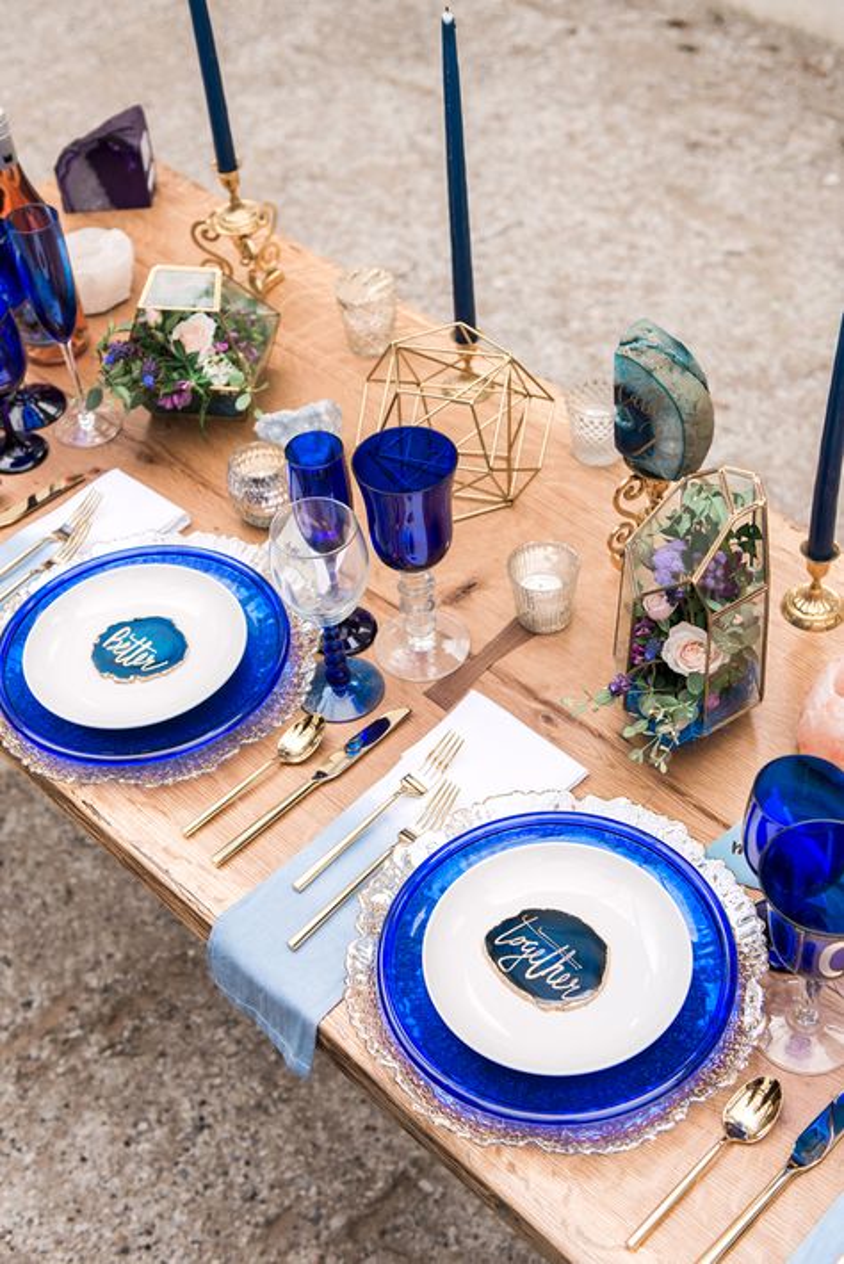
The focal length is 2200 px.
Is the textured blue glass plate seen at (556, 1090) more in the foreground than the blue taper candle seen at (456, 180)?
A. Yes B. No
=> A
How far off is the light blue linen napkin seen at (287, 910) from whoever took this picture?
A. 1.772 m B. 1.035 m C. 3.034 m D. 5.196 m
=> A
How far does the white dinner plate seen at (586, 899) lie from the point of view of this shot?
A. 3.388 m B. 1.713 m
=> B
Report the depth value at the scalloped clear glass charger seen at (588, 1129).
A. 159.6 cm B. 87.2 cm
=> A
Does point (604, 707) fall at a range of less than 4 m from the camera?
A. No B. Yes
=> B
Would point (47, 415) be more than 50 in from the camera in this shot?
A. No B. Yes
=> B
